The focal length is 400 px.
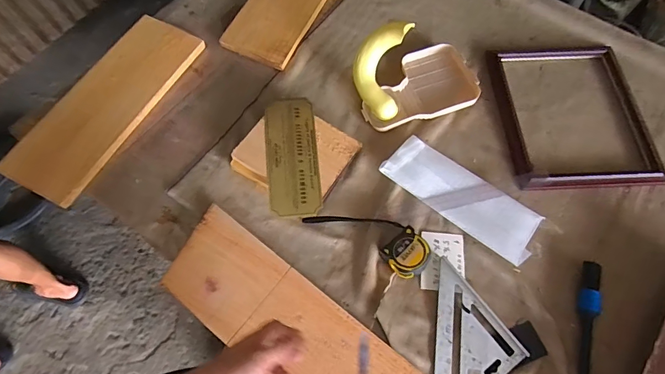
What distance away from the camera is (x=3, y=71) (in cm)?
169.7

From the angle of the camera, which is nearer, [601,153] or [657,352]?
[657,352]

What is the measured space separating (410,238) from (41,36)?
1.959m

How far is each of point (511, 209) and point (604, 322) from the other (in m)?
0.212

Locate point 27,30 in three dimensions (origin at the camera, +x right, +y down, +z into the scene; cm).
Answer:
(-131.2, -67.3, 172.4)

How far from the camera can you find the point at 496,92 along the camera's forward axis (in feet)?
2.581

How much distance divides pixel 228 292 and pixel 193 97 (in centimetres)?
39.4

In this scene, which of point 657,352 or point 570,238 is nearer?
point 657,352

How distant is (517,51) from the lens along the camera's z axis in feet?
2.761

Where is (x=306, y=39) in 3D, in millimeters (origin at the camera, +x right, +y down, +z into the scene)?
(-54, -311, 843)

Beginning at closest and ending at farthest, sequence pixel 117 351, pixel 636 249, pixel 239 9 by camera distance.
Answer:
pixel 636 249 → pixel 239 9 → pixel 117 351

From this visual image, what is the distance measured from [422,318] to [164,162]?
0.524 meters

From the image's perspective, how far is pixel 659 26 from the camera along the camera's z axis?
1271 mm

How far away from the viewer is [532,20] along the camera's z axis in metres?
0.869

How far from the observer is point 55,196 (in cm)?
67.8

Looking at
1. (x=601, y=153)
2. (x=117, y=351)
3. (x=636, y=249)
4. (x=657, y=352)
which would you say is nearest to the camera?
(x=657, y=352)

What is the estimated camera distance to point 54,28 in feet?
5.916

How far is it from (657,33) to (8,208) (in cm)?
228.5

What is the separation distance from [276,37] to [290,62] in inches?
2.39

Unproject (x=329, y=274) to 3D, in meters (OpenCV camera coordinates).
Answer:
(-0.005, 0.142, 0.653)

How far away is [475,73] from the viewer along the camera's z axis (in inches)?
31.35

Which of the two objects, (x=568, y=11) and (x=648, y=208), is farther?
(x=568, y=11)

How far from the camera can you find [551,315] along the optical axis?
619mm
